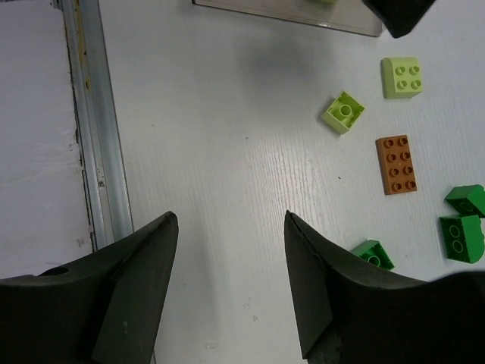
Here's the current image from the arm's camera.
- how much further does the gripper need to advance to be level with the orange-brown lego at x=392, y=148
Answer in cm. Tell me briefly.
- The orange-brown lego at x=392, y=148 is 15.8 centimetres ahead.
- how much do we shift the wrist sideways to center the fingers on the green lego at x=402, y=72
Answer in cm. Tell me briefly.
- Close to 18.0 centimetres to the right.
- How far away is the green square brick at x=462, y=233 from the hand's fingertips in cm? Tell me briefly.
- My estimate: 28.1 centimetres.
